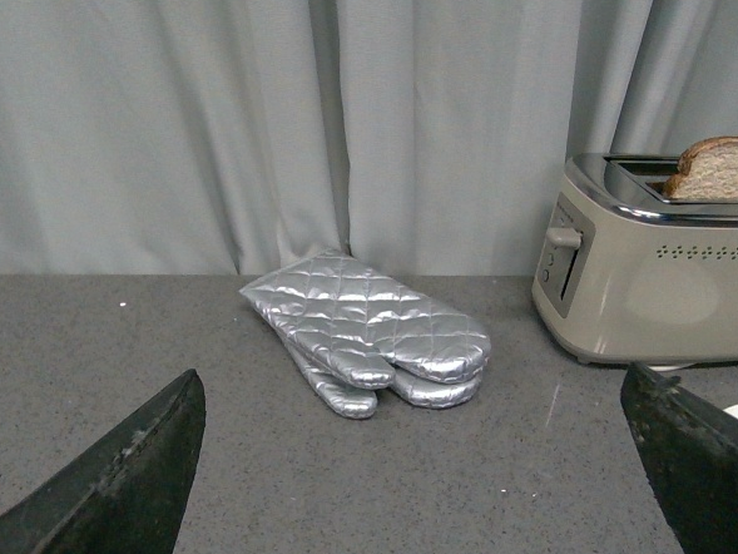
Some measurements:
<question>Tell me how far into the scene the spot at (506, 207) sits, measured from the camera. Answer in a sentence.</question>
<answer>Seen from the camera, the spot at (506, 207) lies at a depth of 63.9 cm.</answer>
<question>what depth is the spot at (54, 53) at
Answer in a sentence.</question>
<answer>The spot at (54, 53) appears at a camera distance of 52.1 cm.</answer>
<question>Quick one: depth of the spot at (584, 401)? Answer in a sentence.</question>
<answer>The photo places the spot at (584, 401) at a depth of 49.4 cm.</answer>
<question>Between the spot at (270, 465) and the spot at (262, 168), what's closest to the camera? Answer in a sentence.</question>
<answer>The nearer to the camera, of the spot at (270, 465) and the spot at (262, 168), is the spot at (270, 465).</answer>
